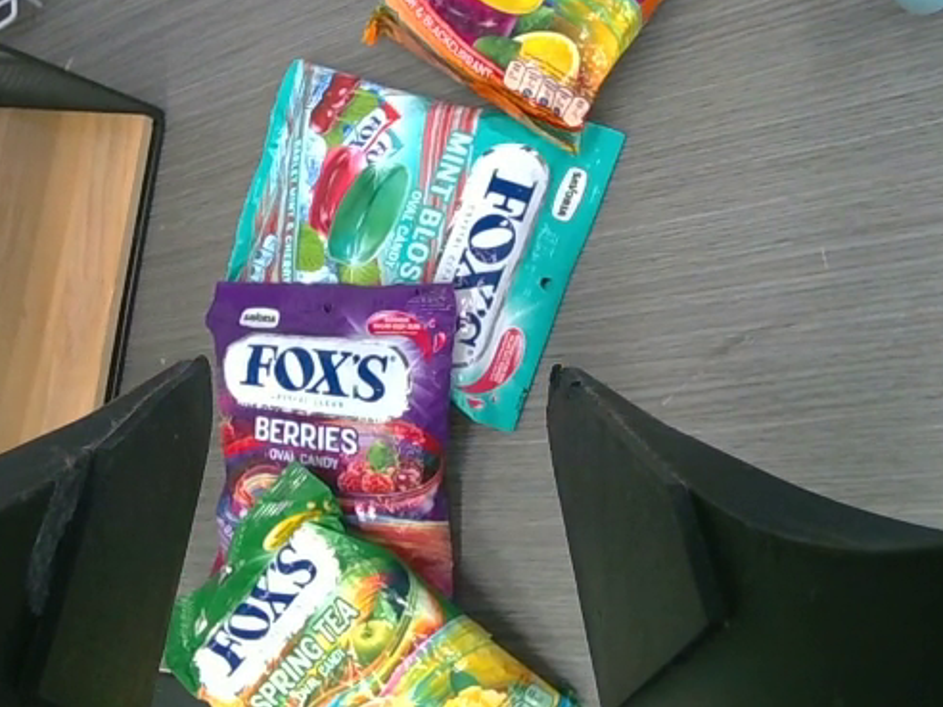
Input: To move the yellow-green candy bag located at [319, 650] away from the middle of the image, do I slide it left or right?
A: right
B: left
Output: B: left
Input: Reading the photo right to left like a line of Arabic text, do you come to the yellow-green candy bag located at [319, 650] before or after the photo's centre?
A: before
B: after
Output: B: after
